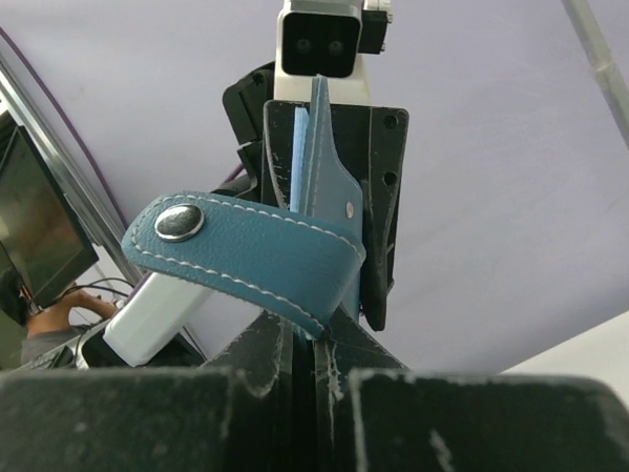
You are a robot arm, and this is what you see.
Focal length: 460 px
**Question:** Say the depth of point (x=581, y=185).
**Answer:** 679 millimetres

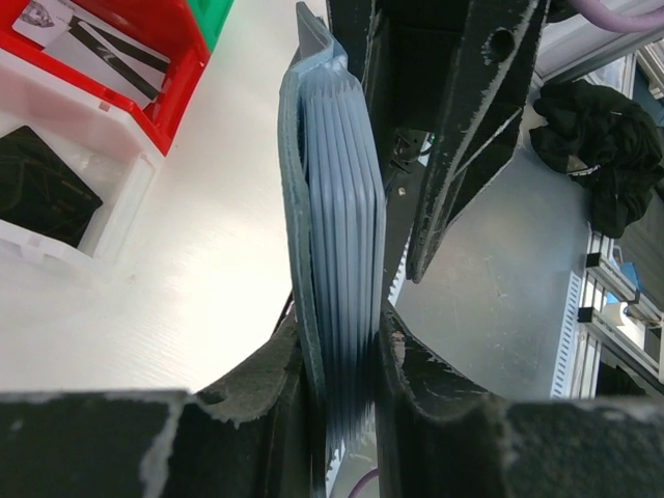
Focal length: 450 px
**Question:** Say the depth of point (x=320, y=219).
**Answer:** 79 millimetres

